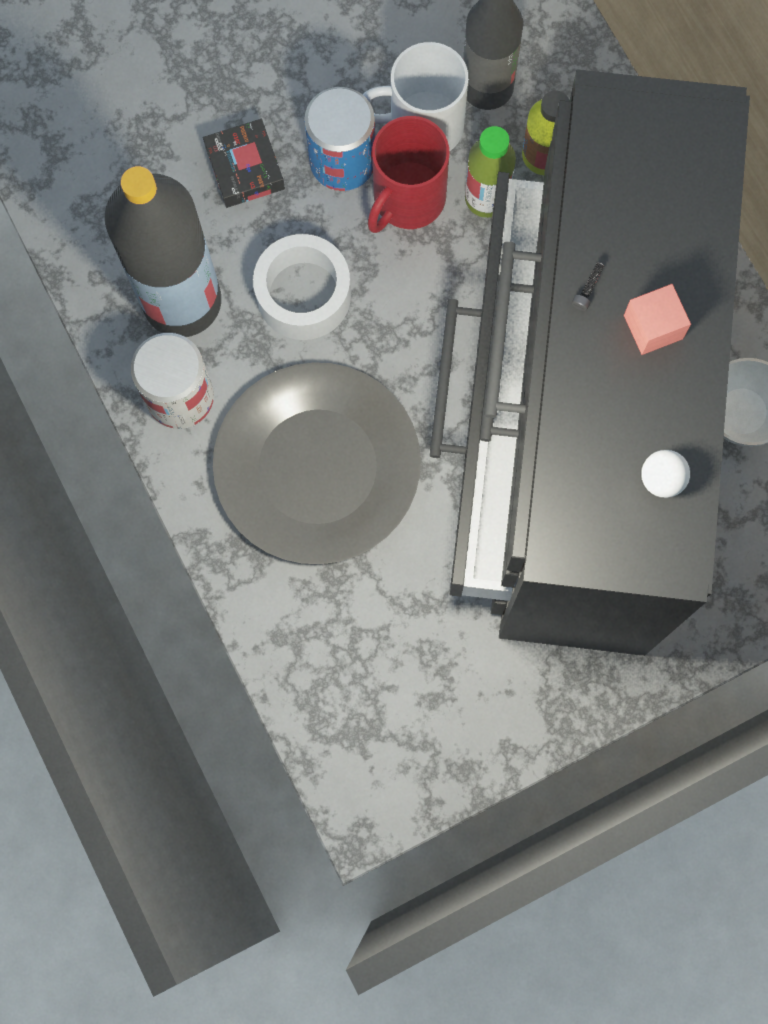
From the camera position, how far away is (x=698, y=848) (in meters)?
2.359

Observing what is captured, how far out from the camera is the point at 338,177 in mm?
1761

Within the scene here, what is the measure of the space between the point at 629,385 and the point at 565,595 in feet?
0.622

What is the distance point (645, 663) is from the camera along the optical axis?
1683 mm

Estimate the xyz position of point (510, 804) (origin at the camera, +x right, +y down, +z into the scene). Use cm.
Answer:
(18.6, 43.1, 237.4)

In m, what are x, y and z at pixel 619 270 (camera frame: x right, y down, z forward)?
(0.206, -0.212, 1.413)

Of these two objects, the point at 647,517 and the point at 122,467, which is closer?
the point at 647,517

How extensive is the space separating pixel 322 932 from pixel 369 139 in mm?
1187

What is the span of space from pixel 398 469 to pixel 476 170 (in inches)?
12.79

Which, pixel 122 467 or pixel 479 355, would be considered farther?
pixel 122 467

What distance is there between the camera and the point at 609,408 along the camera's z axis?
138.6 centimetres

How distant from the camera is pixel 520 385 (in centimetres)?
164.6

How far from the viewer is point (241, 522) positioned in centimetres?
169.8

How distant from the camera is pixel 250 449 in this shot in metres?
1.729

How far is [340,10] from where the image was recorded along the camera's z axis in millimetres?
1849

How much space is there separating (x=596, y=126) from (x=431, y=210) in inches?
13.53

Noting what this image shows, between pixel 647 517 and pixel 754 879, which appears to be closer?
pixel 647 517
